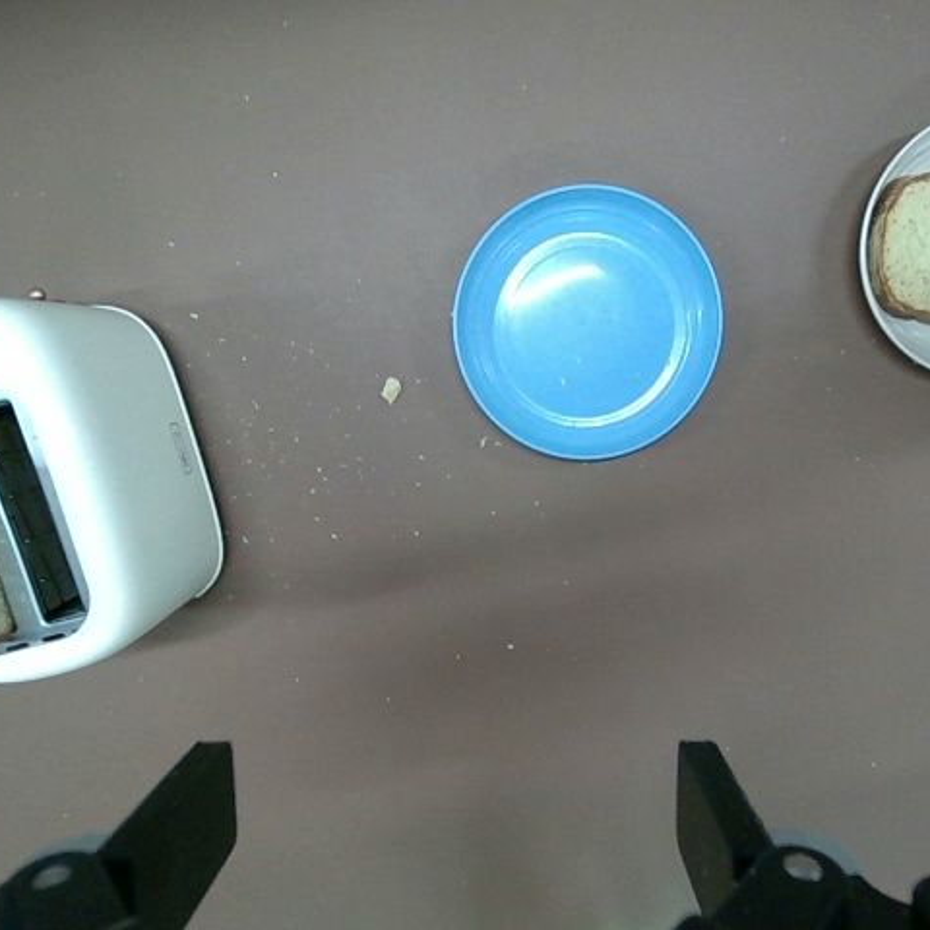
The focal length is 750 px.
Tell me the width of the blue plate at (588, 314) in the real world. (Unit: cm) Maybe 19.8 centimeters.
